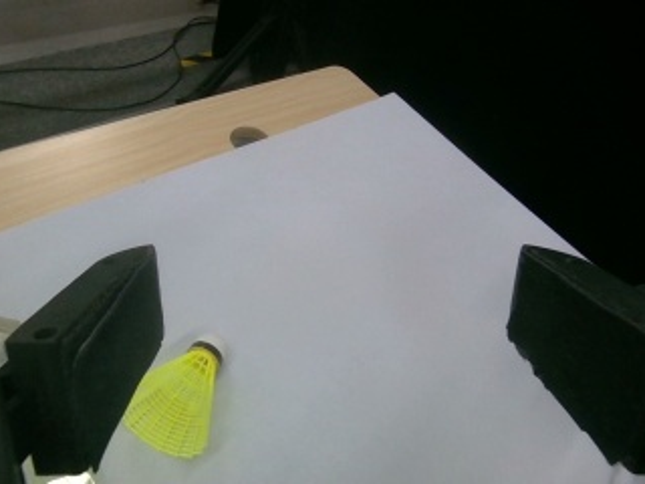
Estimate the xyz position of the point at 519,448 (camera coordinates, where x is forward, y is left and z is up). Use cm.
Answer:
(37.6, -16.4, -17.3)

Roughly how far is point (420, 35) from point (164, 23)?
1.121 metres

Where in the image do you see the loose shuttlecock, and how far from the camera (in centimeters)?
(176, 398), 28.7 centimeters

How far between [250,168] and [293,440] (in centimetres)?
26.9

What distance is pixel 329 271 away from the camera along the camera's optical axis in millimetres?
414

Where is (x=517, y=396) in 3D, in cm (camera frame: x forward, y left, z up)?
(40.6, -17.5, -13.9)

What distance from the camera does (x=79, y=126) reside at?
4.168 feet

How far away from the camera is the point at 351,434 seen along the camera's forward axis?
13.06 inches

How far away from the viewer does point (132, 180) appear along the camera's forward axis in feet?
1.384

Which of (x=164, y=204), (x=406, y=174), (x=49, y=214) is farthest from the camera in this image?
(x=406, y=174)

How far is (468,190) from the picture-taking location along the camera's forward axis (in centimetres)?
56.4

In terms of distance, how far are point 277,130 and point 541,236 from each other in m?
0.353

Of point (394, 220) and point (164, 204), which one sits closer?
point (164, 204)

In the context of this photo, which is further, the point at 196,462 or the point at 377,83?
the point at 377,83

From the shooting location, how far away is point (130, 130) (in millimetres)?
458

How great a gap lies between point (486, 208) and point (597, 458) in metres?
0.282

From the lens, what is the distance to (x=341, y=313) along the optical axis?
0.392 m

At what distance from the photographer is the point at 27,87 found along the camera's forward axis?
1.279 m
